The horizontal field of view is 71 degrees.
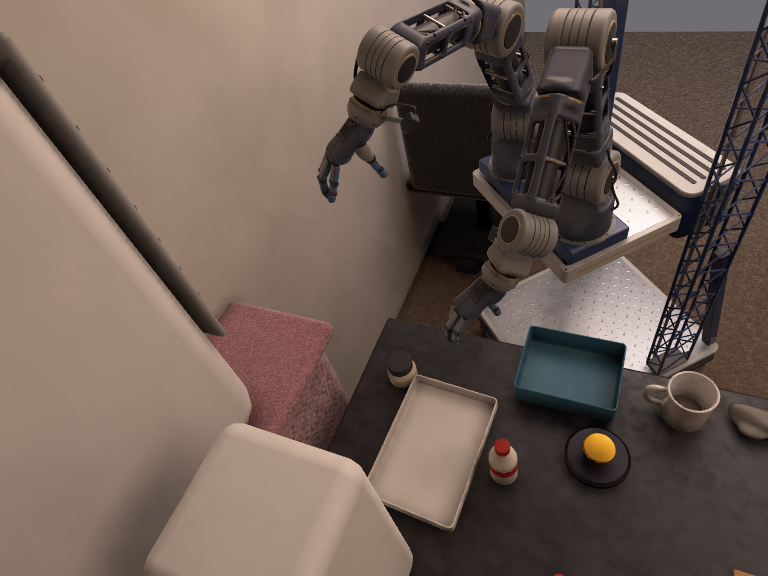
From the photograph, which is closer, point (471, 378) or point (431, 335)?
point (471, 378)

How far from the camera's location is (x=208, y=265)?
1.21m

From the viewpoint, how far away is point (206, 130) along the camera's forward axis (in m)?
1.13

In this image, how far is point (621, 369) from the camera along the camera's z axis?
110.0cm

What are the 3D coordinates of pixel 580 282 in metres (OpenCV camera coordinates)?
(0.760, -0.021, 2.089)

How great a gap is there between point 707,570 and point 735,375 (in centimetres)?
126.6

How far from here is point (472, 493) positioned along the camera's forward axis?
1.05m

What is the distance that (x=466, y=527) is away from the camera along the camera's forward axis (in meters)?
1.01

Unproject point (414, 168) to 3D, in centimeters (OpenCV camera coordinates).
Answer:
(11.6, -45.5, 205.5)

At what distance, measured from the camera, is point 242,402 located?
1013mm

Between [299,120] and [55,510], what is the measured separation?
41.90 inches

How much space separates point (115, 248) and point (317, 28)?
3.256 ft

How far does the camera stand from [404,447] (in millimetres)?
1129

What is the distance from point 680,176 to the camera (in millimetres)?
1298

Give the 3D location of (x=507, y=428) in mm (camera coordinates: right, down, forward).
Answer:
(255, 290, 1115)

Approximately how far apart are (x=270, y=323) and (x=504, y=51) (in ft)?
2.46

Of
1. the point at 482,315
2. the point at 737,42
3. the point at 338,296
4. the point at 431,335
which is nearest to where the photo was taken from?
the point at 431,335

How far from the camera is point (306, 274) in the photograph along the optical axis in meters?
1.61

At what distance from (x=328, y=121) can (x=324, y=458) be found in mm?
1139

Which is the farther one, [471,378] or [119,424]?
[471,378]

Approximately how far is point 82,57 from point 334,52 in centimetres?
81.5

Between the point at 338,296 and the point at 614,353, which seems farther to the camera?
the point at 338,296

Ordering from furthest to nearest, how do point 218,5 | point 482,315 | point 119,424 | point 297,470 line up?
1. point 482,315
2. point 218,5
3. point 119,424
4. point 297,470
